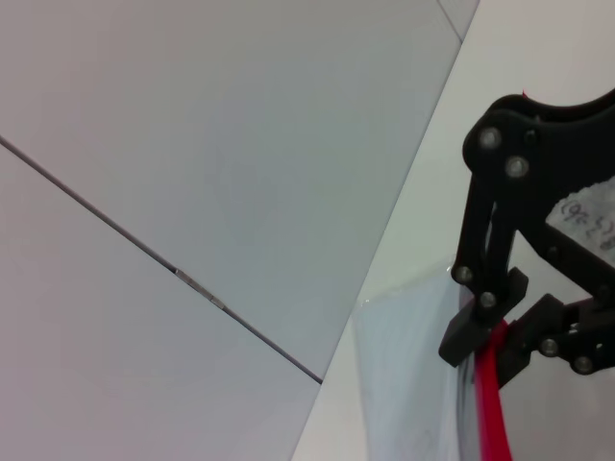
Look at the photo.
Give the depth of the surface at (313, 302) relative to the camera.
=> 0.449 m
For the surface at (333, 328) and the surface at (125, 311), whose distance to the camera is larger?
=> the surface at (333, 328)
Which is the closer of the two, the surface at (106, 66) or the surface at (362, 365)?
=> the surface at (106, 66)
the camera and the surface at (297, 247) more than 0.3 m apart?
=> yes
Camera distance of the surface at (155, 147)?
=> 0.357 m
